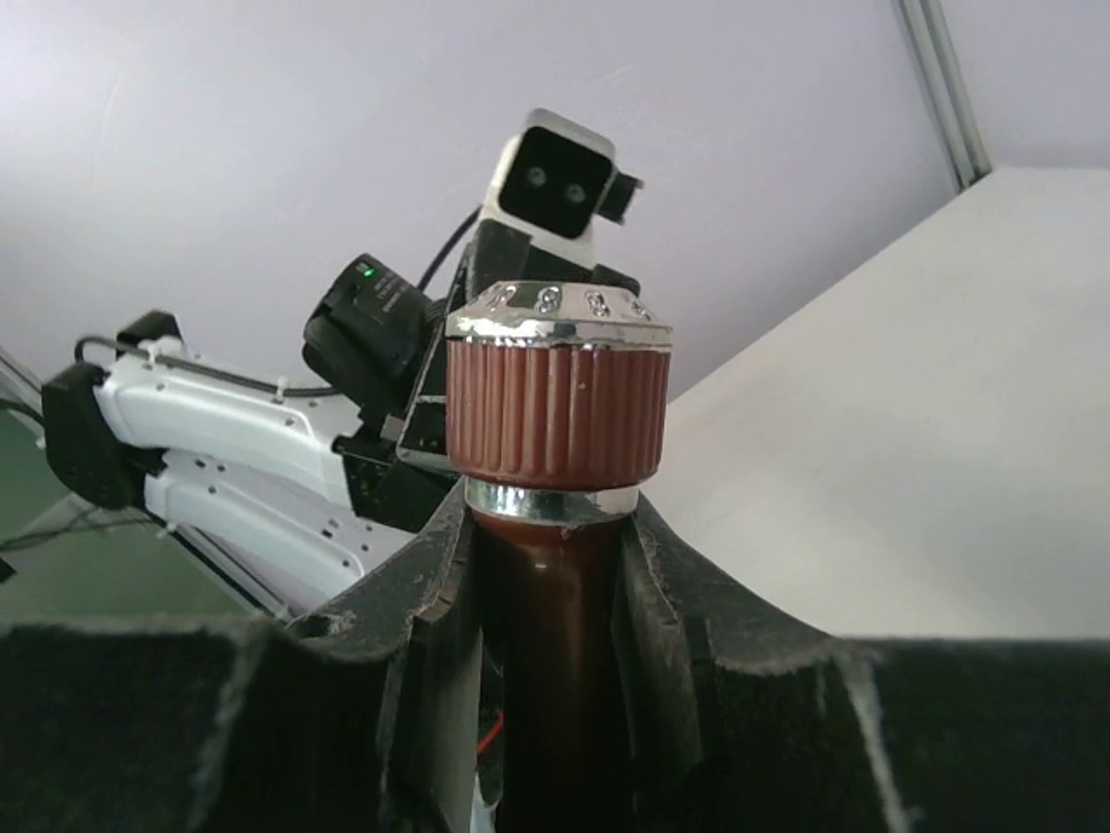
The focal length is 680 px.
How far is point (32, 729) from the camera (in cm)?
3.2
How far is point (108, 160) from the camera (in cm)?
64.0
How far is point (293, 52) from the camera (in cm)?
64.4
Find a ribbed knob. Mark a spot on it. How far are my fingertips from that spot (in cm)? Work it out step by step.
Where the fingertips would meet: pixel (552, 492), depth ≈ 14.9 cm
Ribbed knob: pixel (557, 365), depth ≈ 10.5 cm
Forward = object depth - fingertip depth = 10.5 - 14.9 = -4.4 cm
Right of the fingertips ≈ 0.1 cm
Down from the fingertips ≈ -2.5 cm
Distance = √(forward² + right² + down²) = √((-4.4)² + 0.1² + (-2.5)²) = 5.1 cm
